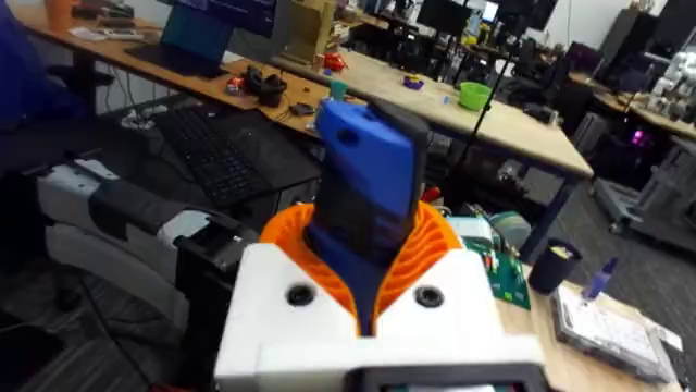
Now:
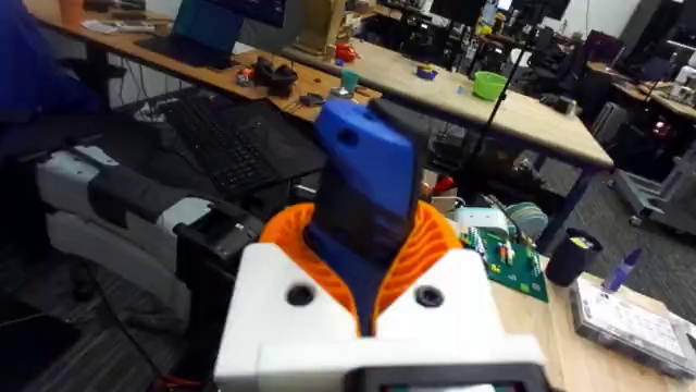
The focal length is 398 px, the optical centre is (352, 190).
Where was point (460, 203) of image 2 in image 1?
[446, 212]
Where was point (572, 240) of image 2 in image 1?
[553, 249]
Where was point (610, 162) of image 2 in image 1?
[590, 172]
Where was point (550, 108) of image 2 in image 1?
[533, 118]
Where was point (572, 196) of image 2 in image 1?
[554, 205]
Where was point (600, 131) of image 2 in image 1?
[581, 141]
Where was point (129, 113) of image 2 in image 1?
[116, 121]
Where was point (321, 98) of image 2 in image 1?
[310, 108]
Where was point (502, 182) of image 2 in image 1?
[487, 191]
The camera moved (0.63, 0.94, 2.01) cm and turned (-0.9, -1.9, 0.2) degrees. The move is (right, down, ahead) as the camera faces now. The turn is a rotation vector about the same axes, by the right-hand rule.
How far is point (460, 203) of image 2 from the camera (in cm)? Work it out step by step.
In image 1: (446, 212)
Lens distortion: small
Corrected for the turn = (446, 212) rotated by (0.9, 1.9, -0.2) degrees = (460, 206)
Disparity in y = 206 - 203 = 3 px, too small to triangulate
Depth by eye: about 112.4 cm
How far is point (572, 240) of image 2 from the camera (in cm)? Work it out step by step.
In image 1: (553, 249)
Lens distortion: small
Corrected for the turn = (553, 249) rotated by (0.9, 1.9, -0.2) degrees = (570, 243)
Disparity in y = 243 - 240 = 3 px, too small to triangulate
Depth by eye: about 76.3 cm
